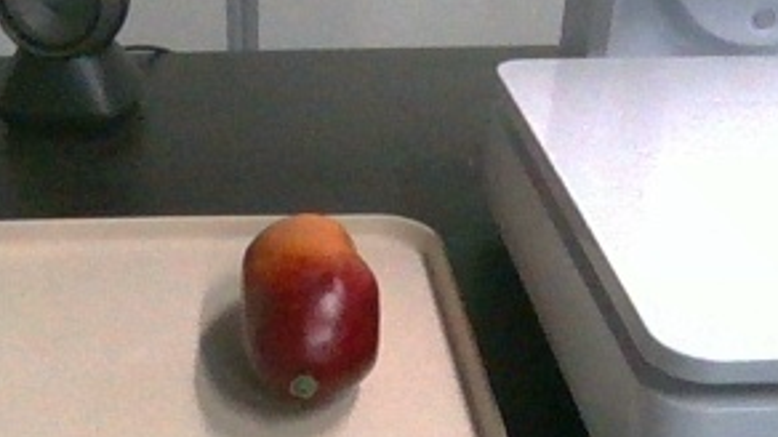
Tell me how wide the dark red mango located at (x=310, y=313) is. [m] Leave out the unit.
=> 0.056
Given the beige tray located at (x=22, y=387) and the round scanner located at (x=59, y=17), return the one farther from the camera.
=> round scanner
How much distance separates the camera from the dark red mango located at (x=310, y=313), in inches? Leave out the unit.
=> 17.1
